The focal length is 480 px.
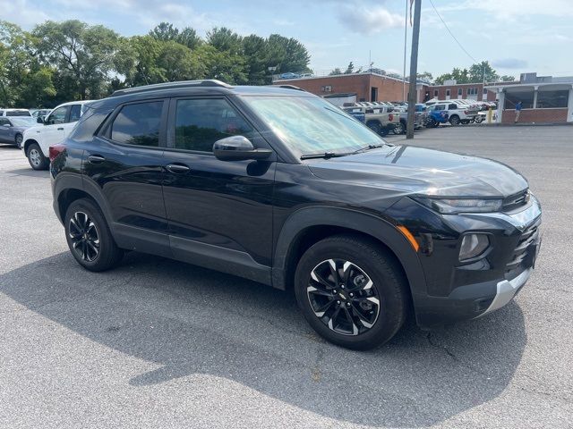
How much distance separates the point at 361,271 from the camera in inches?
126

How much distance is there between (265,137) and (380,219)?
44.8 inches

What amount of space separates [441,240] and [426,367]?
35.1 inches

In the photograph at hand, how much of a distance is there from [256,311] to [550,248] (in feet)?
11.9

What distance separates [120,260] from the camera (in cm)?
513

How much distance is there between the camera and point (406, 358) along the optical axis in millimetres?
3273

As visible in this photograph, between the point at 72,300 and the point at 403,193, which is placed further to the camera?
the point at 72,300

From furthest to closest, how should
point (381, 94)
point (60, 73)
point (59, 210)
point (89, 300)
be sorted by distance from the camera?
point (381, 94)
point (60, 73)
point (59, 210)
point (89, 300)

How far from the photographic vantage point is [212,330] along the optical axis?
12.3 feet

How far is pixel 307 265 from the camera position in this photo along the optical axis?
3414mm

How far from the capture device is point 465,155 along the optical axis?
4180 millimetres

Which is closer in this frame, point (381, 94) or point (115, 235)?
point (115, 235)

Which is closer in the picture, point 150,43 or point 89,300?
point 89,300

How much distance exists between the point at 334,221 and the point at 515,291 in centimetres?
125

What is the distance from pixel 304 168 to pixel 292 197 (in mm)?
230

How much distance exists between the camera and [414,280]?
3.01m

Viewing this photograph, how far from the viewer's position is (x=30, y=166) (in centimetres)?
1462

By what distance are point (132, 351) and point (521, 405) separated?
253cm

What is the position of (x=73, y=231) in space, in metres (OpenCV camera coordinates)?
(-2.26, 0.19, 5.14)

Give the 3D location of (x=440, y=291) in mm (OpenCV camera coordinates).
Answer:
(941, 474, 2959)

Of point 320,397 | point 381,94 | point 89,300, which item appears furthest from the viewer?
point 381,94

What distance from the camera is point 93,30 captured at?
148 feet

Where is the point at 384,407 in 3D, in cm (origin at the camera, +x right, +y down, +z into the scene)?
(56, 111, 276)
